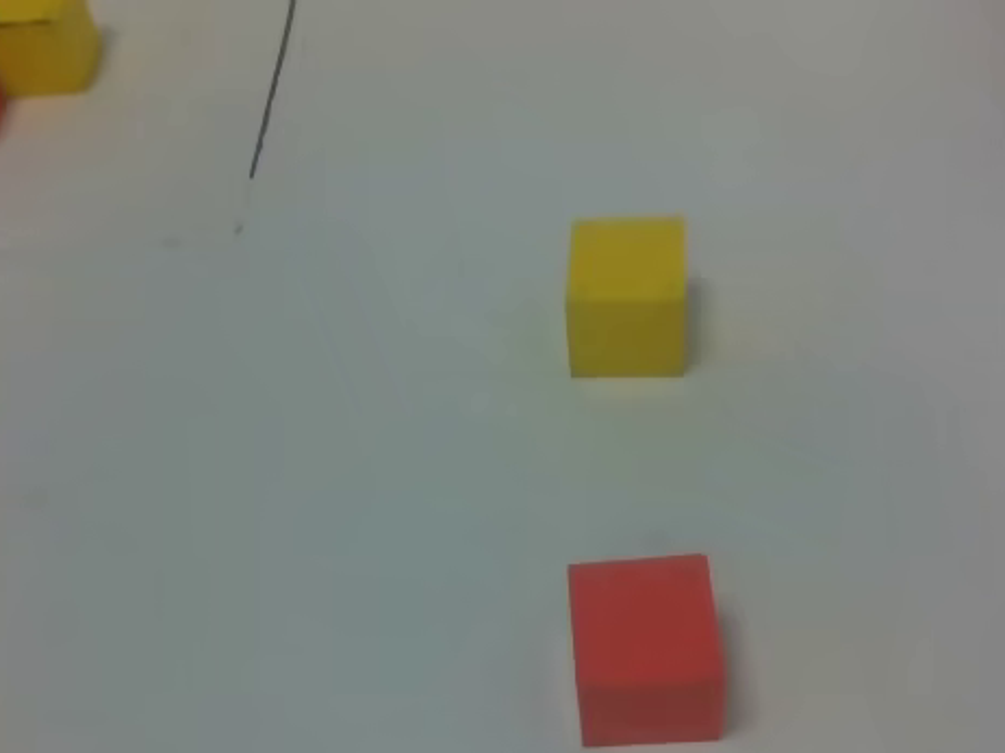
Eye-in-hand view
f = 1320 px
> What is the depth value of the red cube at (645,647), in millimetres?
366
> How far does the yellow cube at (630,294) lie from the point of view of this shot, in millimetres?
446
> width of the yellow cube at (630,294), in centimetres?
4.0
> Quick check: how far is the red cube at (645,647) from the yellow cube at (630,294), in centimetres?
13.7
